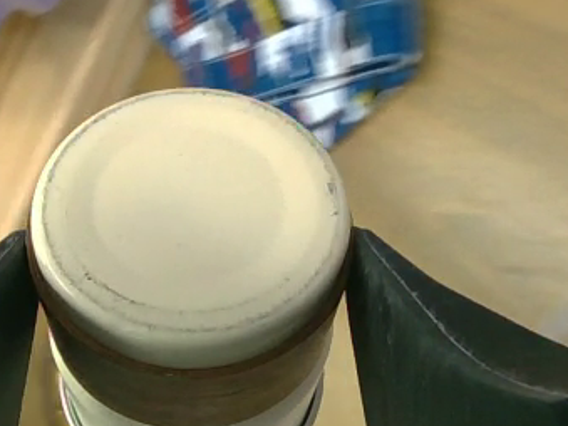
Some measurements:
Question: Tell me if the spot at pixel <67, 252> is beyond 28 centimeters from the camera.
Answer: no

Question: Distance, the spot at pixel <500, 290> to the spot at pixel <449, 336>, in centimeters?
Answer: Approximately 30.5 centimeters.

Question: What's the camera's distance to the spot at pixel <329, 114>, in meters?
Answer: Estimated at 0.459 meters.

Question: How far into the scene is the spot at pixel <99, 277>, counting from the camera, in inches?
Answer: That's 4.5 inches.

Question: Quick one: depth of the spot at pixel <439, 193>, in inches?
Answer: It's roughly 16.1 inches from the lens.

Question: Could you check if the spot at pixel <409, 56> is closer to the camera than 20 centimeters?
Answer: no

